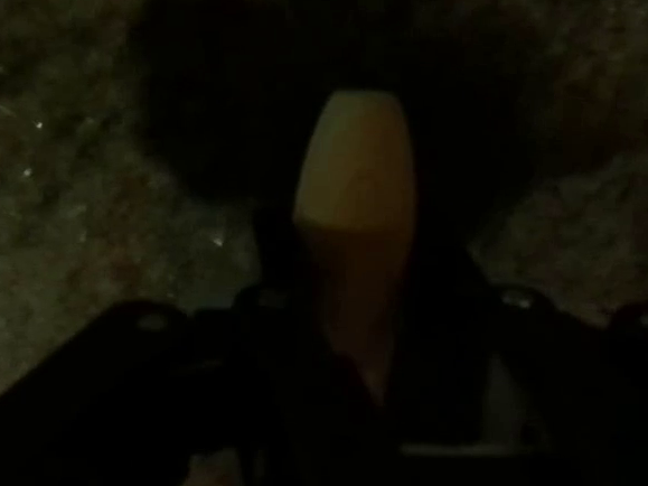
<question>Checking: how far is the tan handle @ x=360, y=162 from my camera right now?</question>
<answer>roughly 154 millimeters</answer>
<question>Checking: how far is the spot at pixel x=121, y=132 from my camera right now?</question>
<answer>roughly 172 millimeters</answer>
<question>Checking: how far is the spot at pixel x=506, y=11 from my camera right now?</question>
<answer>roughly 189 millimeters</answer>
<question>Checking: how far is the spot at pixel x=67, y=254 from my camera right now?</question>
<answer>roughly 177 millimeters</answer>
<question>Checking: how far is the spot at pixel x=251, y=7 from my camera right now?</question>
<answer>roughly 171 millimeters</answer>
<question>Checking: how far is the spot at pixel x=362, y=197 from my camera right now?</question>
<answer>roughly 153 millimeters</answer>
